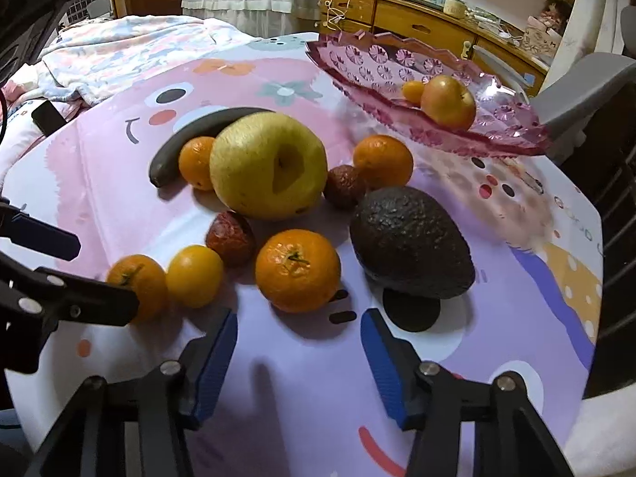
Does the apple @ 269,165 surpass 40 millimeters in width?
yep
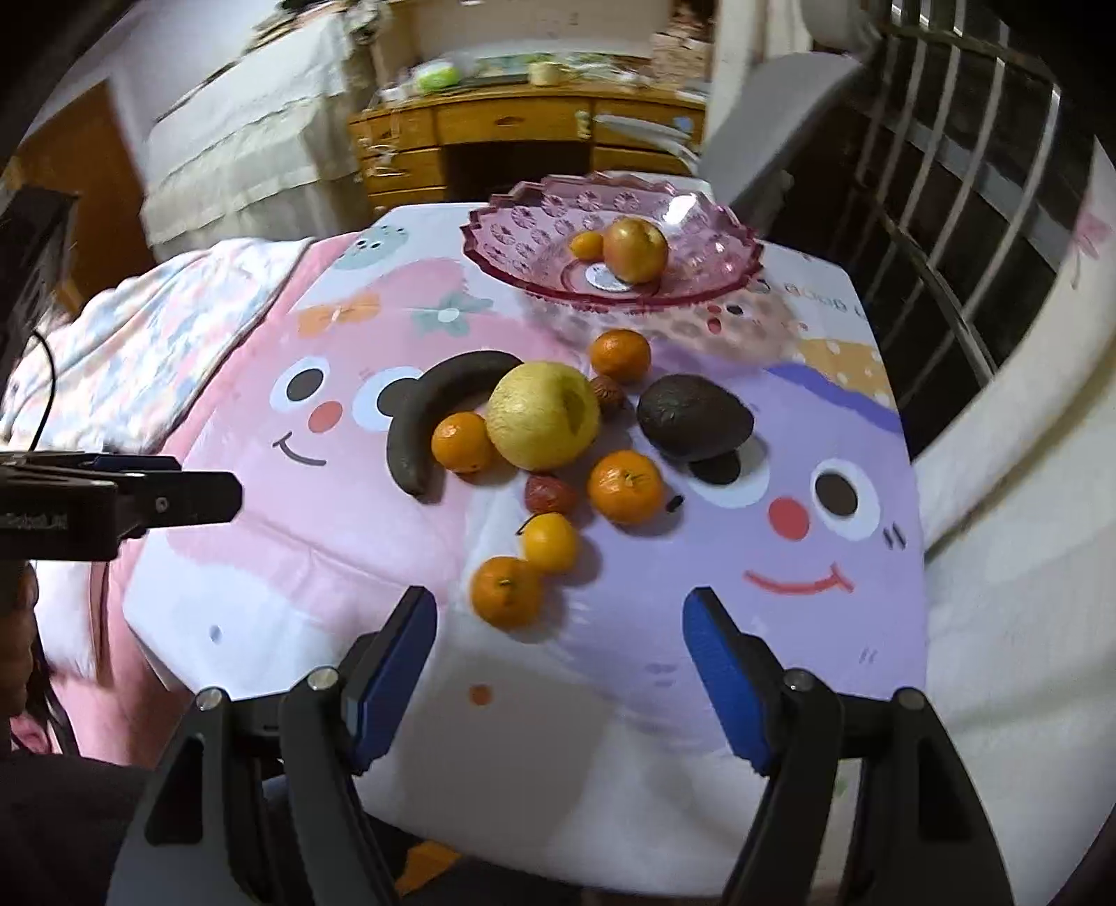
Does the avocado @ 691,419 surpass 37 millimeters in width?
yep
